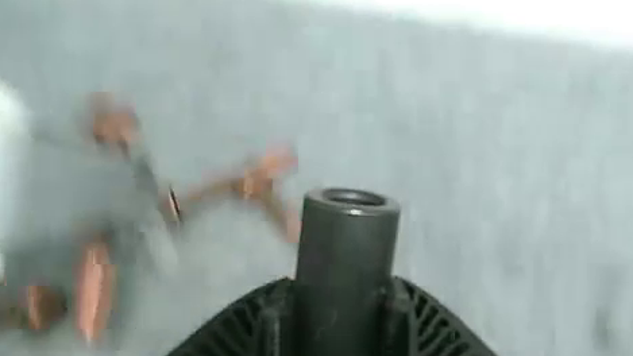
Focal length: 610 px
how far away is the copper bolt at pixel (42, 306) from the camera in this shot
Measure in cm. Just the number. Answer: 24
